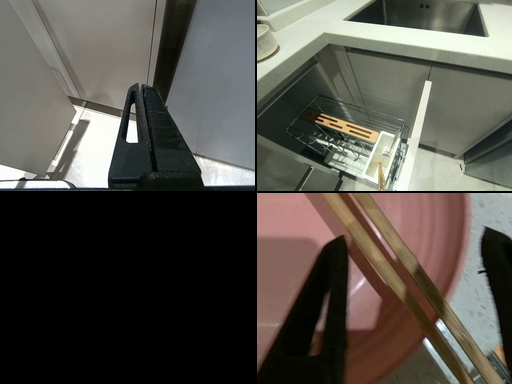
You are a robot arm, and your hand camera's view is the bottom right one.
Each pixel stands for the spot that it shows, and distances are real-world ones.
**Now find how far pixel (311, 218) is from pixel (506, 216). Use a full sentence.**
Pixel (506, 216) and pixel (311, 218) are 11.6 centimeters apart.

**From this vantage point, how far off is pixel (341, 220)? Use a full sentence.**
Pixel (341, 220) appears at a camera distance of 18.1 centimeters.

**What's the camera's distance to pixel (506, 197)? Use a full sentence.**
Measured from the camera, pixel (506, 197) is 21.6 centimeters away.

**So how far away from us is pixel (269, 193) in this picture? Use a full sentence.**
From where the picture was taken, pixel (269, 193) is about 19.8 centimeters away.

**How far is pixel (506, 216) from where the picture was taken? Use a full sentence.**
The photo places pixel (506, 216) at a depth of 21.5 centimeters.

**Is pixel (391, 204) more distant from the camera than 40 centimeters? Yes or no?**
no

**Let me know the depth of pixel (311, 218). Use a full sentence.**
Seen from the camera, pixel (311, 218) lies at a depth of 19.9 centimeters.

**Quick one: depth of pixel (472, 321)? Use a full sentence.**
Relative to the camera, pixel (472, 321) sits at a depth of 20.7 centimeters.

